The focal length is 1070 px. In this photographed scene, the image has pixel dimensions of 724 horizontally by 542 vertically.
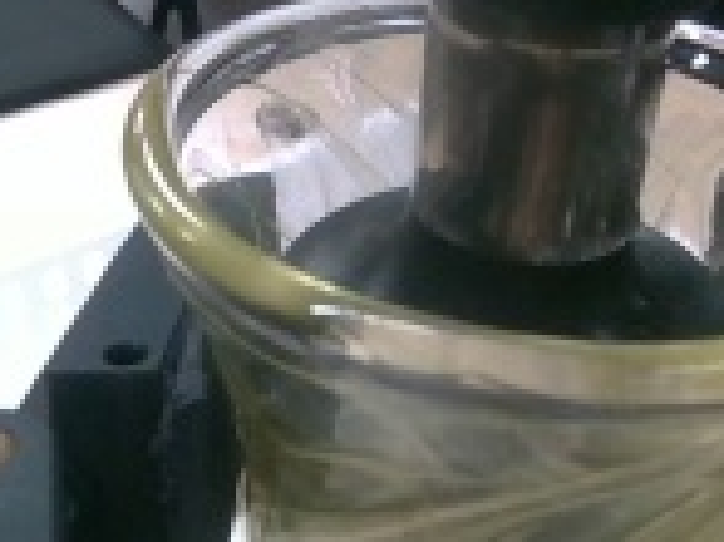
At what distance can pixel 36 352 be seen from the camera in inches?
13.73

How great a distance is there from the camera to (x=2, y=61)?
1111 mm

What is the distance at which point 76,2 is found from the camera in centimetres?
123.6

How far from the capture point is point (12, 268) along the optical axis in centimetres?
33.1

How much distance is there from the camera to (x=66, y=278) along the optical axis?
343 mm

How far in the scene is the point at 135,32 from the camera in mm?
1174

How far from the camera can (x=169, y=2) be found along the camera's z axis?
4.002 feet
